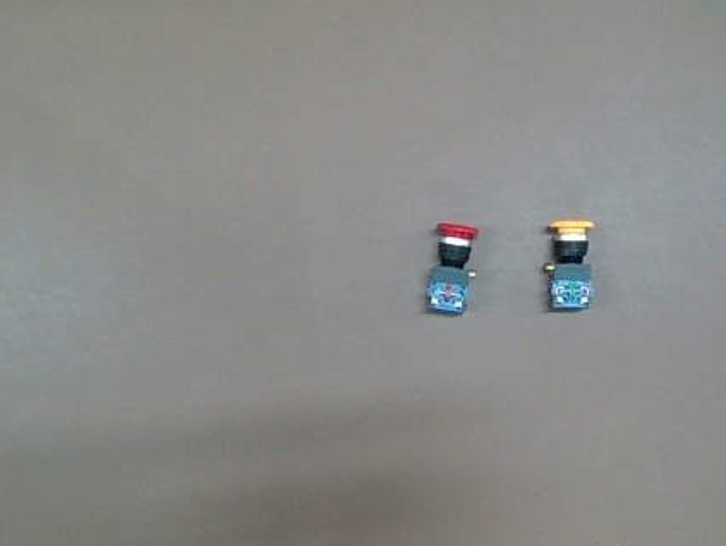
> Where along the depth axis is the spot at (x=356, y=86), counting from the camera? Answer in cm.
Approximately 62.4 centimetres.
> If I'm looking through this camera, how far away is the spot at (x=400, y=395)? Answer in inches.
Looks like 23.9 inches.
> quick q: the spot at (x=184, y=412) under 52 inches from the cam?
yep
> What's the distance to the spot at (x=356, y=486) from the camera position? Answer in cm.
61.0 centimetres from the camera.
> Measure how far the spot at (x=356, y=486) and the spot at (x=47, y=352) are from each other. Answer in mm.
That's roughly 319 millimetres.
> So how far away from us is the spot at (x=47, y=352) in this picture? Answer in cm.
It's about 66.0 centimetres away.
